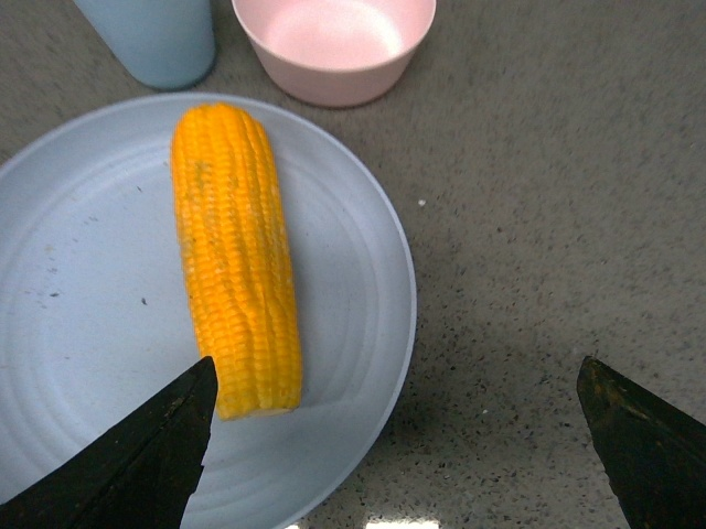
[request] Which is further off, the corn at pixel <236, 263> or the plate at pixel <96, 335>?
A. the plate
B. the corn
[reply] A
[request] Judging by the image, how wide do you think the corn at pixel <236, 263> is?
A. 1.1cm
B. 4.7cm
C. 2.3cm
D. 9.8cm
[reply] B
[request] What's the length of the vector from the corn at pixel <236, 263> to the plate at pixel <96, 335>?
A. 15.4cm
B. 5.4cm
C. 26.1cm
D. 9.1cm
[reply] D
